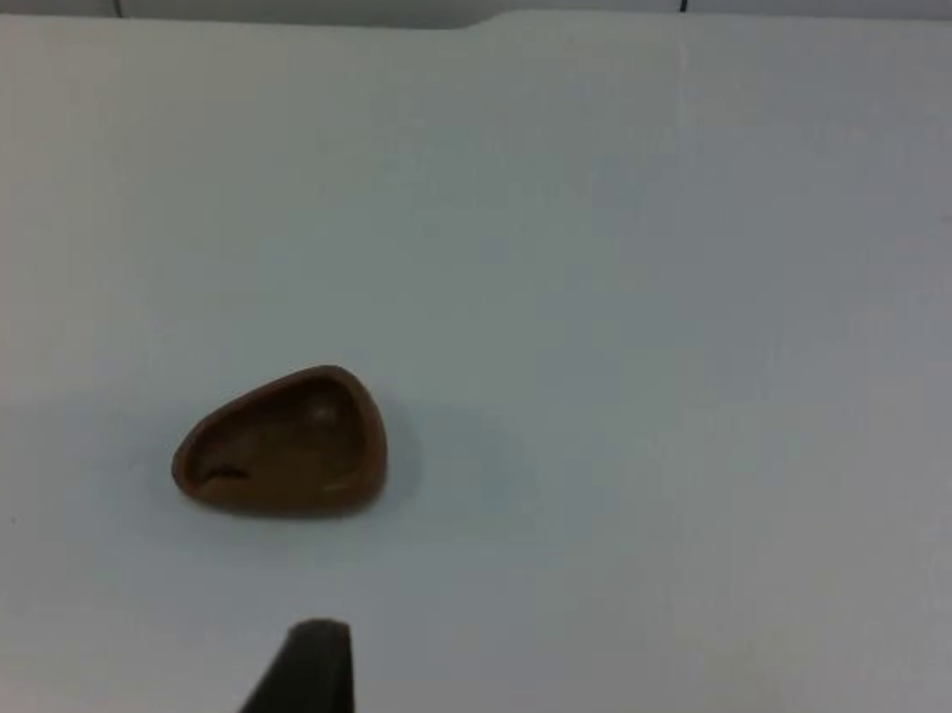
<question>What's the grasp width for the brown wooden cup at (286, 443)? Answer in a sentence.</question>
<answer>In reality, the brown wooden cup at (286, 443) is 6.5 centimeters wide.</answer>
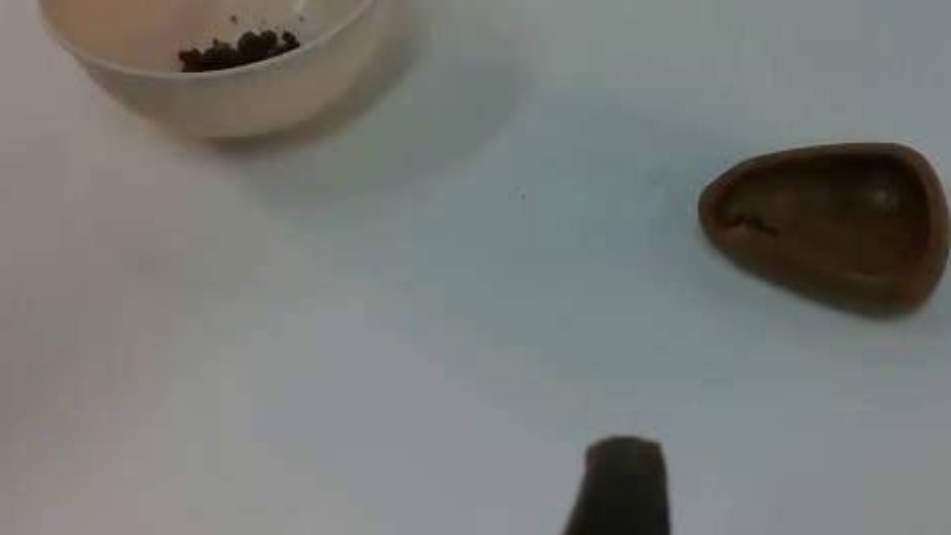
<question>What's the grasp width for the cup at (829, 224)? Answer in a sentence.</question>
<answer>In reality, the cup at (829, 224) is 6.3 centimeters wide.</answer>
